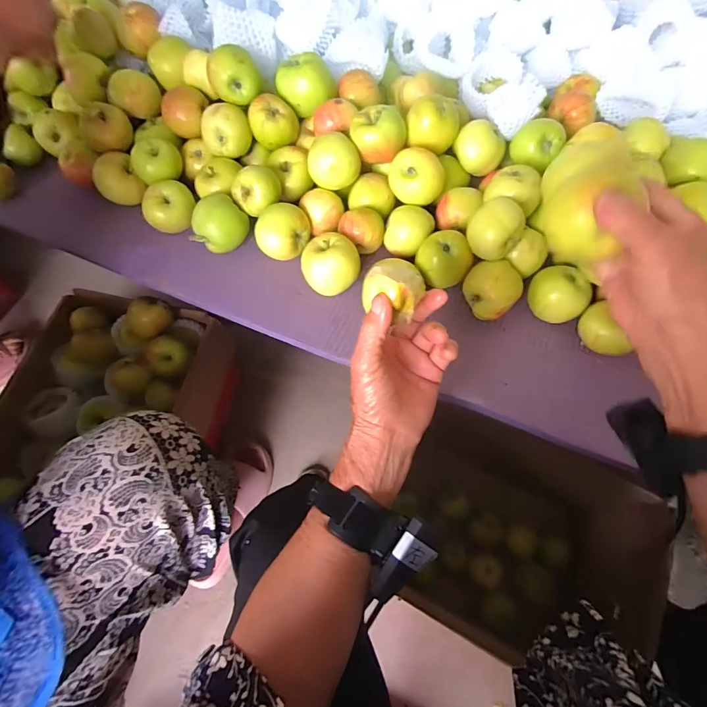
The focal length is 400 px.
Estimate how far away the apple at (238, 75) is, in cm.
49.6
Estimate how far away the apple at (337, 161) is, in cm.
49.3
